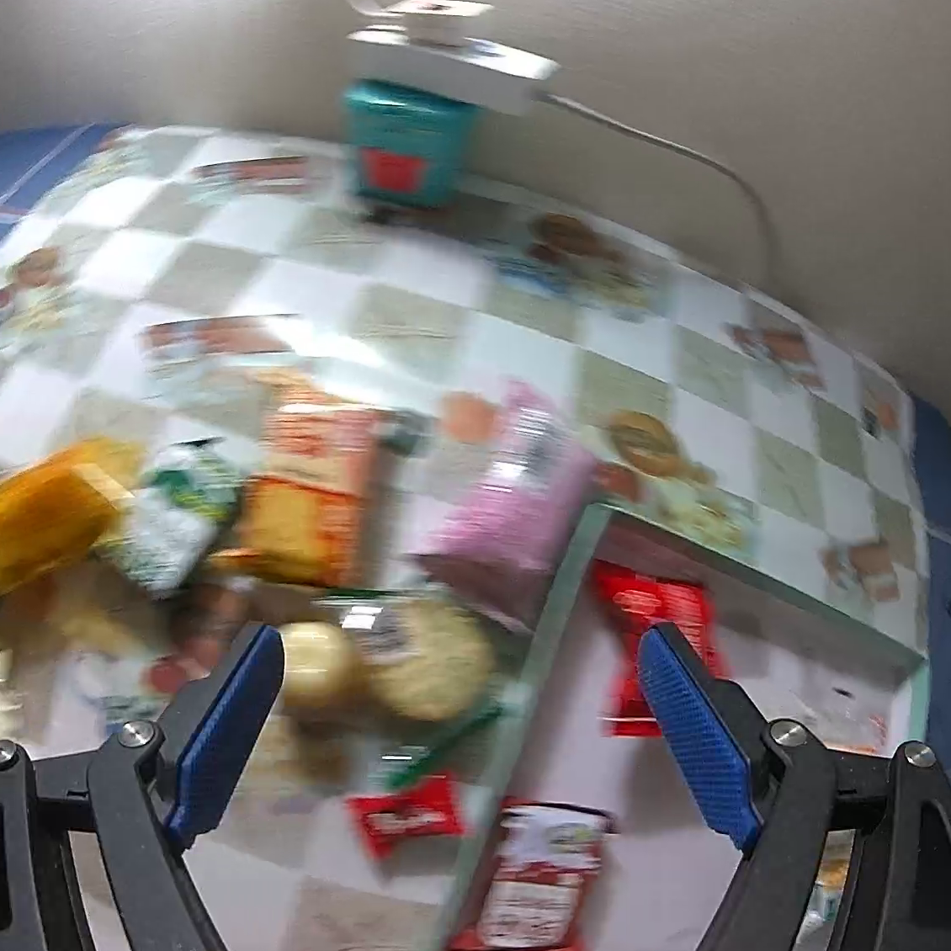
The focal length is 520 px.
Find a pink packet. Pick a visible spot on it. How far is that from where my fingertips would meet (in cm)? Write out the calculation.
Where the fingertips would meet: at (456, 625), depth ≈ 13.1 cm
Pink packet: at (499, 544), depth ≈ 20.2 cm
Forward = object depth − fingertip depth = 20.2 − 13.1 = 7.1 cm
Right of the fingertips ≈ 1.7 cm
Down from the fingertips ≈ -1.4 cm
Distance = √(forward² + right² + down²) = √(7.1² + 1.7² + (-1.4)²) = 7.4 cm
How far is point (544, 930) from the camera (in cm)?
15.0
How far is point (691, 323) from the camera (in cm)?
33.1
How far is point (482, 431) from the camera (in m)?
0.264
